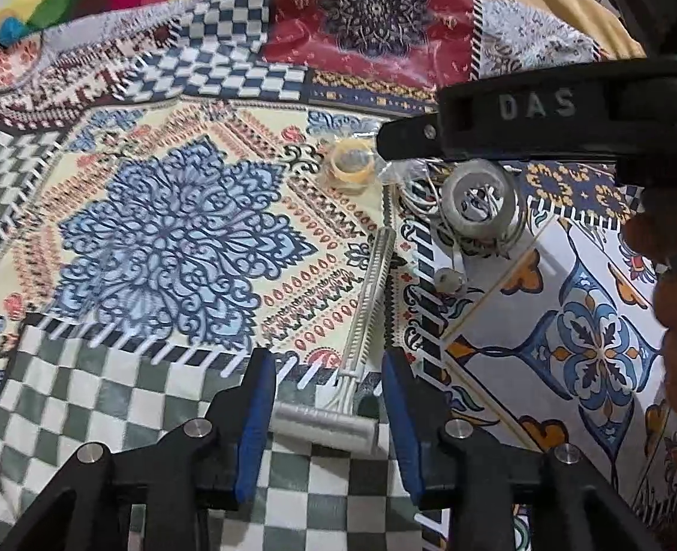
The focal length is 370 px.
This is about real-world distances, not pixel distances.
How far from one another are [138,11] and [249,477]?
1.664 ft

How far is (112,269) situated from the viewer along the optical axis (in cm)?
15.3

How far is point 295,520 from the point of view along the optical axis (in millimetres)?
111

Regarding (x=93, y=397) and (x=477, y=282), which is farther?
(x=477, y=282)

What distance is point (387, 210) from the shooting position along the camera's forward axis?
193 millimetres

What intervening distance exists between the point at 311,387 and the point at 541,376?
110mm

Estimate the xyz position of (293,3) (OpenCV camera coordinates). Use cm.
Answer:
(-4.3, -27.0, 29.3)

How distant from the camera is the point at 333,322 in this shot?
0.156m

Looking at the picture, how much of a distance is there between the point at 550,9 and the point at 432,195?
0.509m

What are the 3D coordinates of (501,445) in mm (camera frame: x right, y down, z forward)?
(37, 39, 72)

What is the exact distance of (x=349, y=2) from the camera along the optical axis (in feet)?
0.955

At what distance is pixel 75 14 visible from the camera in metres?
0.313

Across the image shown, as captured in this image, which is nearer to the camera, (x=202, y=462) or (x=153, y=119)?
(x=202, y=462)

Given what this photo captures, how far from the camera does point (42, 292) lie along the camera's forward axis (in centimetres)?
14.0

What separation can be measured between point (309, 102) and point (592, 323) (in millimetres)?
230

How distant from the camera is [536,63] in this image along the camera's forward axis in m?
0.305

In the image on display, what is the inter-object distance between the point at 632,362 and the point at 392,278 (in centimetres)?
15.9

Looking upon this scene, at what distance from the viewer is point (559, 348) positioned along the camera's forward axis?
0.163 m

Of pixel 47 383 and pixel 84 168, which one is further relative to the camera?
pixel 84 168

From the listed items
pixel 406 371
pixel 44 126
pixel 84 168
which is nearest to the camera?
pixel 406 371

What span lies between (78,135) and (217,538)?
0.262 metres

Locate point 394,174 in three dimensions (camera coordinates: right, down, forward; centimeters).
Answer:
(3.3, -5.9, 20.7)

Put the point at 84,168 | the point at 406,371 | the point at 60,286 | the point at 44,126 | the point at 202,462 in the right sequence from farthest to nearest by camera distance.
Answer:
the point at 44,126 > the point at 84,168 > the point at 60,286 > the point at 406,371 > the point at 202,462
